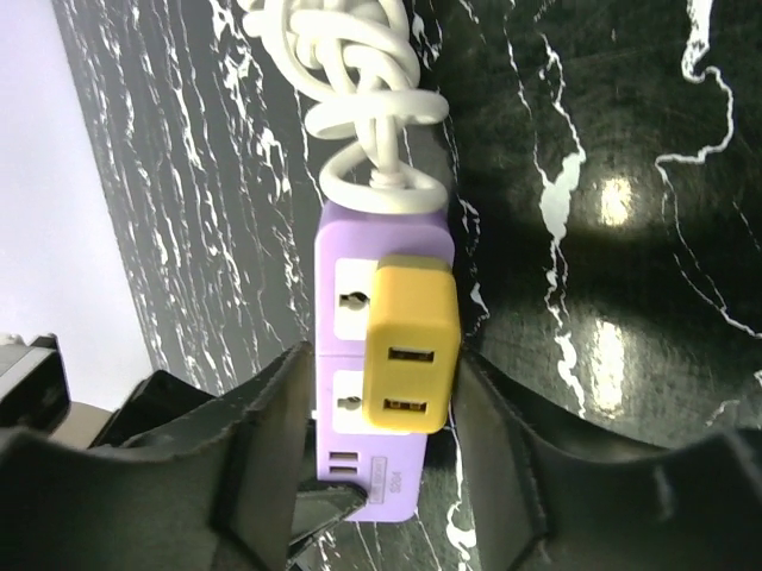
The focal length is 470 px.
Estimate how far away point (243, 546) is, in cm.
7.7
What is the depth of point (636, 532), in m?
0.04
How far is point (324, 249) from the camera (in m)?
0.16
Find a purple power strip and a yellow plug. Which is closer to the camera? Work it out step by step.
Purple power strip: pixel (379, 460), depth ≈ 20.9 cm
Yellow plug: pixel (413, 320), depth ≈ 12.8 cm
Compare the depths: 12.8 < 20.9
Closer: yellow plug
